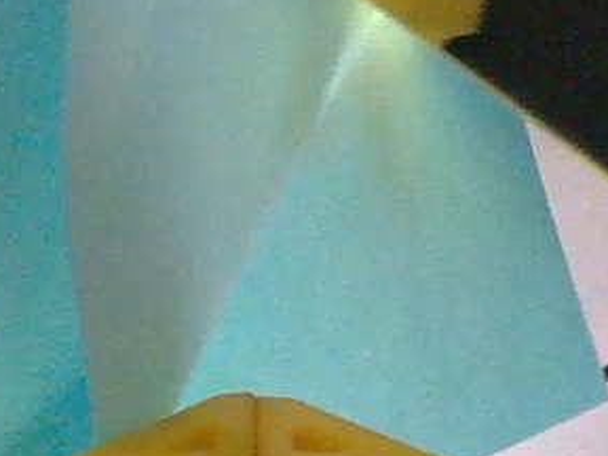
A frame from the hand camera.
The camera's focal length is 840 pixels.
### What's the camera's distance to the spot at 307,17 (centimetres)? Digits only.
11.5

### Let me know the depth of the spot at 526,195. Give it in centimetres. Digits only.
15.8

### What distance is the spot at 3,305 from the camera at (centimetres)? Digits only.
9.5

